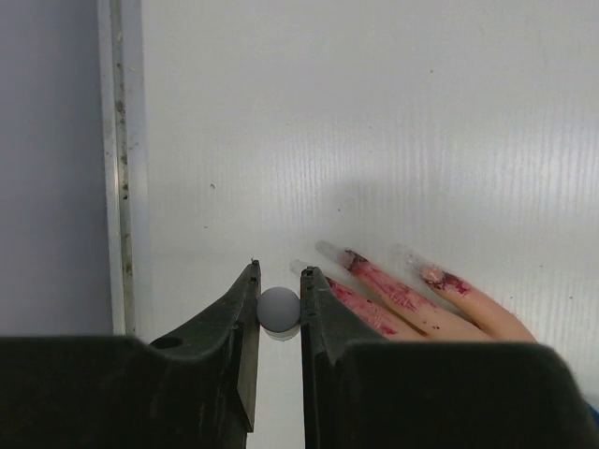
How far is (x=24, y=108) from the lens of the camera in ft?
0.744

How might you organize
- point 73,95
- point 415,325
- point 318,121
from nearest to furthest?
point 415,325
point 318,121
point 73,95

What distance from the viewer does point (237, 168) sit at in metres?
0.247

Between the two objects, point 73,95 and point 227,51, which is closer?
point 227,51

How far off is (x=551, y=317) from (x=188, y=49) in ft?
0.968

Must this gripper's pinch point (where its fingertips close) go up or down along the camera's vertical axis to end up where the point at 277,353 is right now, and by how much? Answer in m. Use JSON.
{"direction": "down", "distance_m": 0.067}

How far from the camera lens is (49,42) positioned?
0.805 ft

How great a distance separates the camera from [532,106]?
0.731 ft

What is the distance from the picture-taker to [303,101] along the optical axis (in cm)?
23.8

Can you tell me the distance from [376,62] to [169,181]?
15.8 centimetres

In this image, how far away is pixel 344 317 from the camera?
0.302 feet

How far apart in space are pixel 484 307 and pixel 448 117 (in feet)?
0.390

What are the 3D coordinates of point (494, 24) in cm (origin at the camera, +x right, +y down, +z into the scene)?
(11.8, -12.5, 22.1)

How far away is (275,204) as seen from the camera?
0.806 ft

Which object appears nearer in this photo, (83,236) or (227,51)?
(227,51)

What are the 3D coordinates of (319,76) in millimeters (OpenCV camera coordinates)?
(11, -99, 235)

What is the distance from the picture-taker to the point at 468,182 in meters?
0.230

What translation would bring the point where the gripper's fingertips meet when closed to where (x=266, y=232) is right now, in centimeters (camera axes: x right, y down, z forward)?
(-1.8, -1.6, 9.9)

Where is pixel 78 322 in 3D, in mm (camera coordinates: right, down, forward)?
(-166, 69, 269)

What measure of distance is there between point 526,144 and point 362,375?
0.239 meters

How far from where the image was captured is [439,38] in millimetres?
225

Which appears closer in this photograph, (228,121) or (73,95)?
(228,121)

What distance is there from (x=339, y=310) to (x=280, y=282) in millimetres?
155

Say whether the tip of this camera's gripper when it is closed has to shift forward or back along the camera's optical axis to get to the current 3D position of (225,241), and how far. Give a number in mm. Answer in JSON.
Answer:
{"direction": "forward", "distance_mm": 103}

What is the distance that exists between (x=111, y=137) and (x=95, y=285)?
4.55 inches

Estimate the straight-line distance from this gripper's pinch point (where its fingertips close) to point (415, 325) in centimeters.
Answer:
10.7

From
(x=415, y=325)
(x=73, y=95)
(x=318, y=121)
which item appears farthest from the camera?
(x=73, y=95)
